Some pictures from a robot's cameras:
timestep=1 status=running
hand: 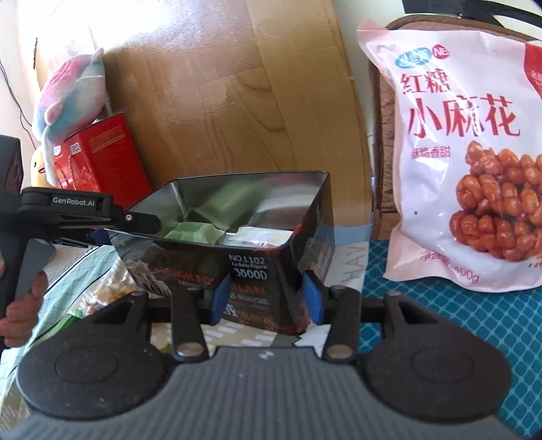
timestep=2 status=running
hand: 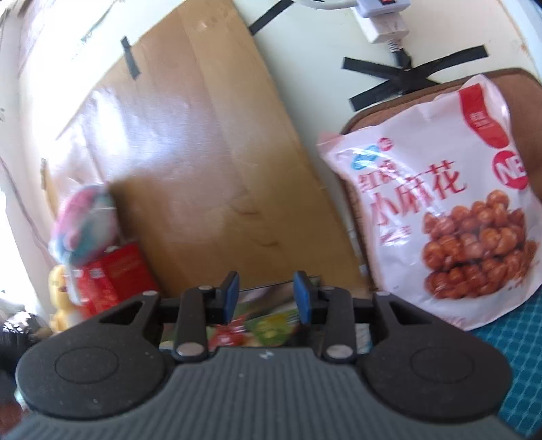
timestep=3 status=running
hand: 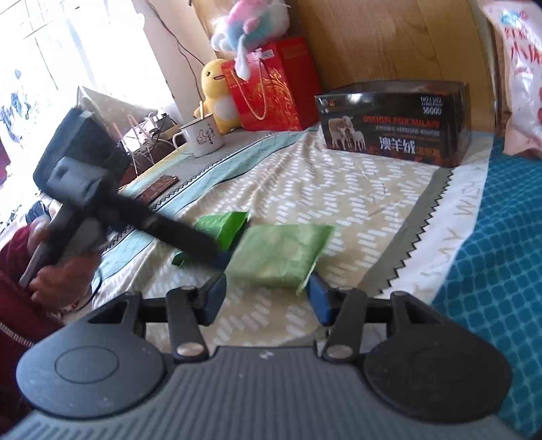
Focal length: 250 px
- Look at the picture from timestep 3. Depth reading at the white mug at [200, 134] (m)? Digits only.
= 0.546
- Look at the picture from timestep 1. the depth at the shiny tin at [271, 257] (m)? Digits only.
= 0.140
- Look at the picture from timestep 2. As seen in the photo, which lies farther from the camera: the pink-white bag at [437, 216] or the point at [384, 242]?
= point at [384, 242]
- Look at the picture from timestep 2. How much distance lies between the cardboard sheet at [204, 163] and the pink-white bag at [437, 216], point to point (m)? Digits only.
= 0.287
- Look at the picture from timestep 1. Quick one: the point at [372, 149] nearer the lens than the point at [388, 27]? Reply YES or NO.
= NO
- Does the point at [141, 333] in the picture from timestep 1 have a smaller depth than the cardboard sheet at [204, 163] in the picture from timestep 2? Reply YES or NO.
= YES
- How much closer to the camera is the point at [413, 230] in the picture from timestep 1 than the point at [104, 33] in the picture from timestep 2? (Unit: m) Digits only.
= 0.184
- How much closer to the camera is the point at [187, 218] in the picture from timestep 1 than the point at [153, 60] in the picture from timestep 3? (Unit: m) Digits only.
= 0.403
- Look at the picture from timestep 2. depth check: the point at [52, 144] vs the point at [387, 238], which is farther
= point at [52, 144]
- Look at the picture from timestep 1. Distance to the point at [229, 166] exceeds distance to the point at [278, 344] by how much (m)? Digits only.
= 0.183
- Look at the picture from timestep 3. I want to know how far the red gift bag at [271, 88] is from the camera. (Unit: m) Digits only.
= 0.475
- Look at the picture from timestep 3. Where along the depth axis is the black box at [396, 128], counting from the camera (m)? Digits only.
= 0.248
